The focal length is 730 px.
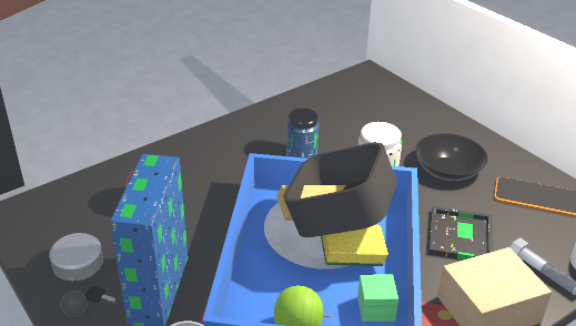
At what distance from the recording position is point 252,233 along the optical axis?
49.79 inches

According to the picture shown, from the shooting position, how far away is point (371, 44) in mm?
1747

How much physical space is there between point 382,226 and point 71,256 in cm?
53.3

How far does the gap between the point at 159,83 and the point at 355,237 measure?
71.95 inches

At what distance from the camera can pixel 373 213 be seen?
1.118 meters

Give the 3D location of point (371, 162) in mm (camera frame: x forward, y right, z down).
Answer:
(1247, 140, -1)

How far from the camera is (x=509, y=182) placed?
1387 millimetres

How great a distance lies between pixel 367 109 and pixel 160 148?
0.460 m

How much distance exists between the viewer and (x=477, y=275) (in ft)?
3.641

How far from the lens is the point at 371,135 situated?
4.335ft

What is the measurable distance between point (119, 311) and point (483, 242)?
617 millimetres

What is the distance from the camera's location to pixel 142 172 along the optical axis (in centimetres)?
105.6

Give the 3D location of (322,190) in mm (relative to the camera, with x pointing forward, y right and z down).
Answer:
(1249, 58, 46)

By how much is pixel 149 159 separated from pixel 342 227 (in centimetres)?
31.5

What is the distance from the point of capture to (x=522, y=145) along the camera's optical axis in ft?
4.885

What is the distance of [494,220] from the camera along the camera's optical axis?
4.311ft

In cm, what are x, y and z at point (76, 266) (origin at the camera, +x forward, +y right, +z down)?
(114.7, -34.0, 16.7)
